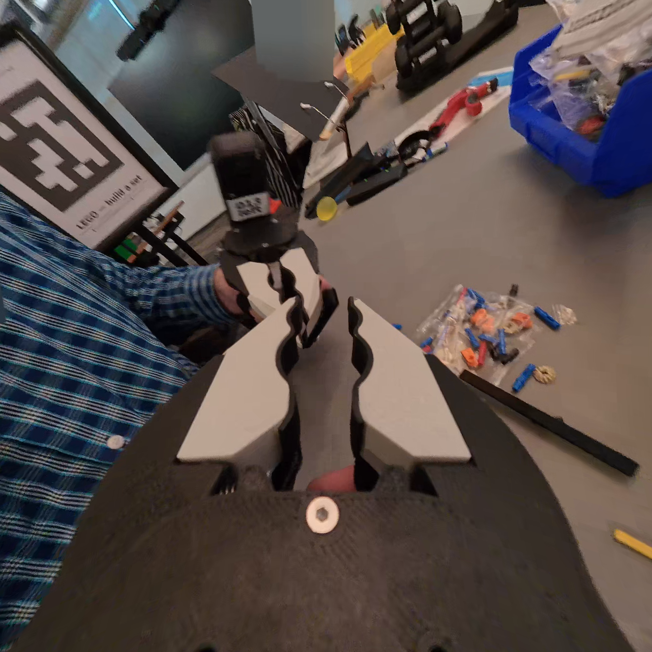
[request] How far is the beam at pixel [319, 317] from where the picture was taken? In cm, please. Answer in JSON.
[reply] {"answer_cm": 22.2}
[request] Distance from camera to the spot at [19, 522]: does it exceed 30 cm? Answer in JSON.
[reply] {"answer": false}
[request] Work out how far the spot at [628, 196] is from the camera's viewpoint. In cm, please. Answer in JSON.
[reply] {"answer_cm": 25.0}
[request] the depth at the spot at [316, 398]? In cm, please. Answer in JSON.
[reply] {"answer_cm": 30.9}
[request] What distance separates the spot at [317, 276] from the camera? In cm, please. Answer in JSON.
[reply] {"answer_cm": 24.1}
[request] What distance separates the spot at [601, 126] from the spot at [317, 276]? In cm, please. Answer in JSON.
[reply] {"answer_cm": 31.2}
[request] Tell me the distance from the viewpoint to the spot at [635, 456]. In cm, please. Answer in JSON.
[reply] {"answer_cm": 15.4}
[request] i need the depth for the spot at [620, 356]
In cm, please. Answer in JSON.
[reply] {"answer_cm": 18.4}
